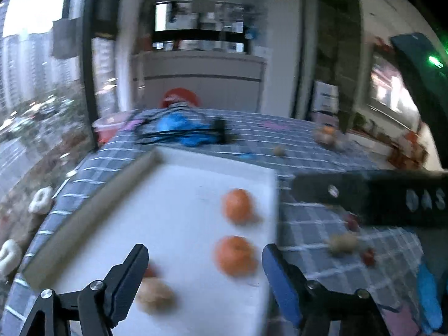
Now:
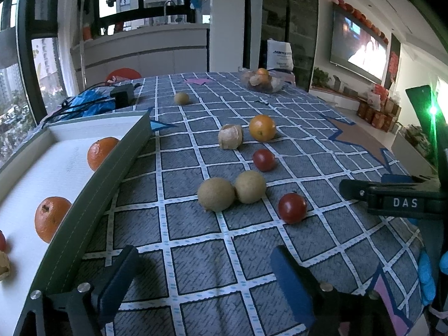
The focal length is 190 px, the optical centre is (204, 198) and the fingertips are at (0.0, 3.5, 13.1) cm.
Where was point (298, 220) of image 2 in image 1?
[372, 263]
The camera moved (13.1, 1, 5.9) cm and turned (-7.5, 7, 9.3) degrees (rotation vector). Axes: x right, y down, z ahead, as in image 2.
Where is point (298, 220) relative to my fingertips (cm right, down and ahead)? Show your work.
Same point in image 1: (372, 263)
Lens distortion: too large to triangulate
Depth ≈ 12.8 cm
Right of the camera ≈ 7.0 cm
Down from the camera ≈ 1.6 cm
Offset = (right, down, depth) - fingertips = (7.0, 1.6, 12.8) - (0.0, 3.5, 13.1) = (7.0, -1.9, -0.3) cm
Between the fingers? no
